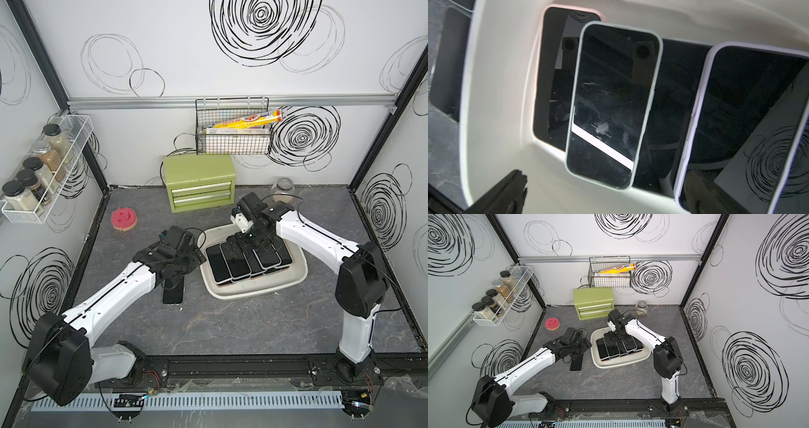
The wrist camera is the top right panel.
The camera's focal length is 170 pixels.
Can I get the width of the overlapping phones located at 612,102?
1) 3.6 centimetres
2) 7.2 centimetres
2) 7.2 centimetres
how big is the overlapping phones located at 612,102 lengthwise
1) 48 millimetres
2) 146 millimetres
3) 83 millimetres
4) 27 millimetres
2) 146 millimetres
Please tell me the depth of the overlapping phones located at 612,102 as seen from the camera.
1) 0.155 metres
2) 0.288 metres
1) 0.155 metres
